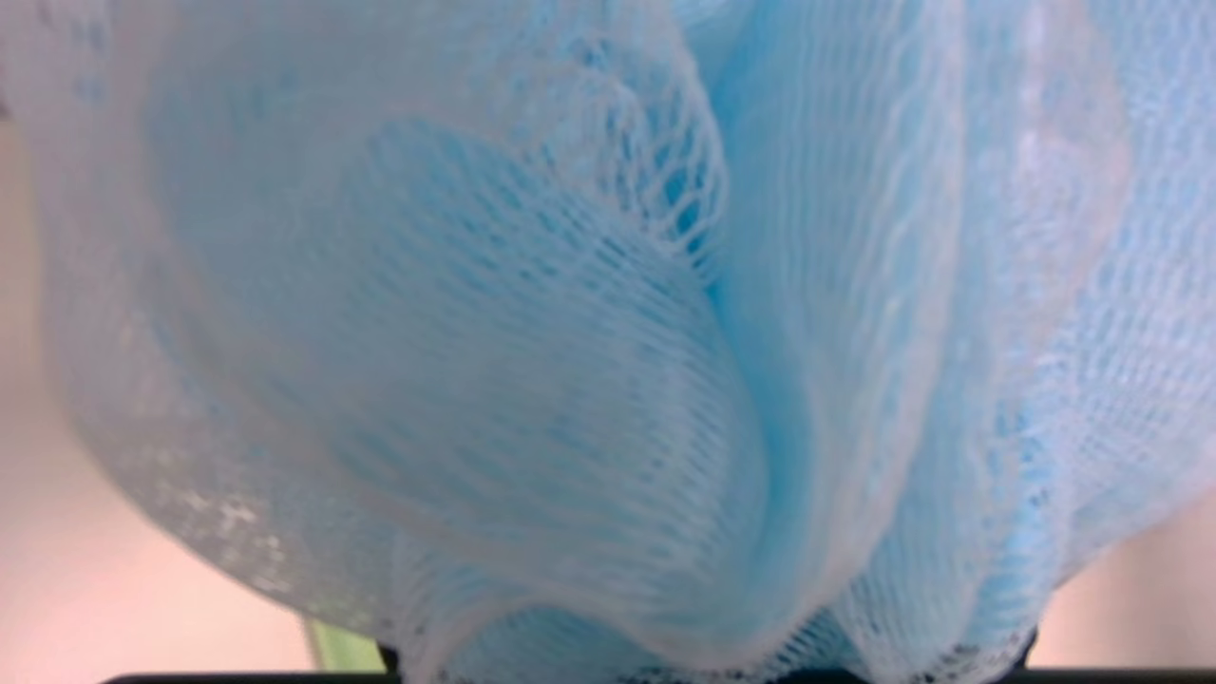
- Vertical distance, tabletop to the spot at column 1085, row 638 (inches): 0
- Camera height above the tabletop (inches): 8
